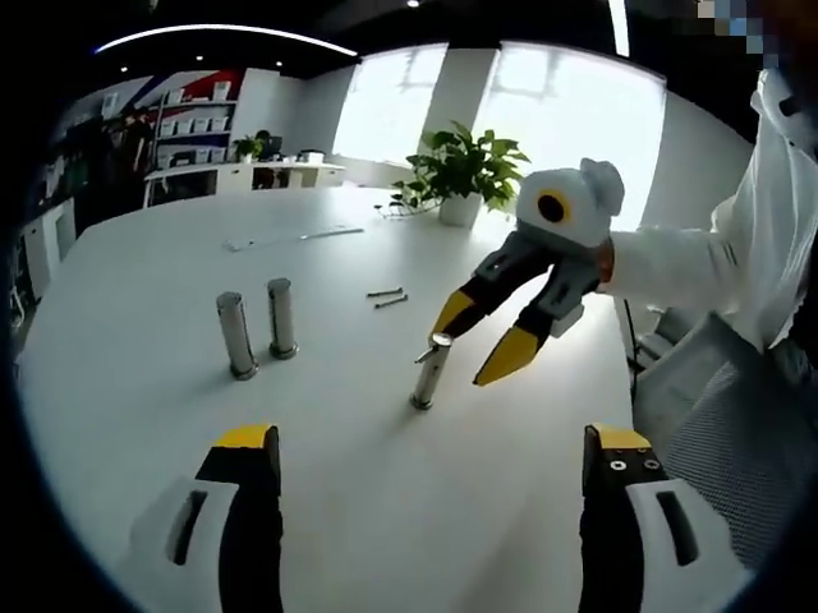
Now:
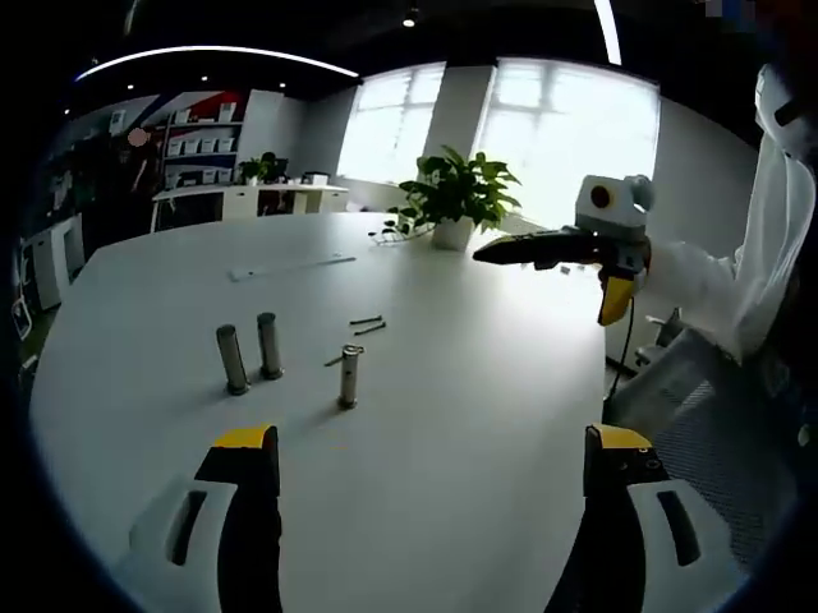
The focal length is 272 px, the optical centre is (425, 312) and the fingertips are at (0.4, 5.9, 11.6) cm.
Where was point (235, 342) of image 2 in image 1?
[241, 315]
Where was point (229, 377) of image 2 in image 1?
[232, 359]
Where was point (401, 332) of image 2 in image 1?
[423, 305]
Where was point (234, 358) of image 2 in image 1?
[239, 335]
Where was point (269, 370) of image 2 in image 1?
[280, 349]
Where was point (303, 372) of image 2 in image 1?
[317, 351]
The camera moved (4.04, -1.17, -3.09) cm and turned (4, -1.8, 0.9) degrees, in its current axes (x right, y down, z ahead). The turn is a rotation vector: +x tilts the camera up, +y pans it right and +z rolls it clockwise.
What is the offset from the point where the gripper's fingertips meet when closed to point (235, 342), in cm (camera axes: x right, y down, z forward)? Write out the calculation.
Same point in image 1: (241, 315)
Lens distortion: too large to triangulate
Estimated depth ≈ 18.7 cm
Right of the camera ≈ -16.1 cm
Down from the camera ≈ 2.6 cm
Offset = (right, down, depth) - fingertips = (-16.1, 2.6, 18.7) - (0.4, 5.9, 11.6) = (-16.5, -3.3, 7.1) cm
Between the fingers? no
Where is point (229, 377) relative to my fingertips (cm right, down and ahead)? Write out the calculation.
Same point in image 1: (232, 359)
Lens distortion: too large to triangulate
Estimated depth ≈ 19.3 cm
Right of the camera ≈ -17.8 cm
Down from the camera ≈ 5.9 cm
Offset = (right, down, depth) - fingertips = (-17.8, 5.9, 19.3) - (0.4, 5.9, 11.6) = (-18.2, 0.0, 7.7) cm
Between the fingers? no
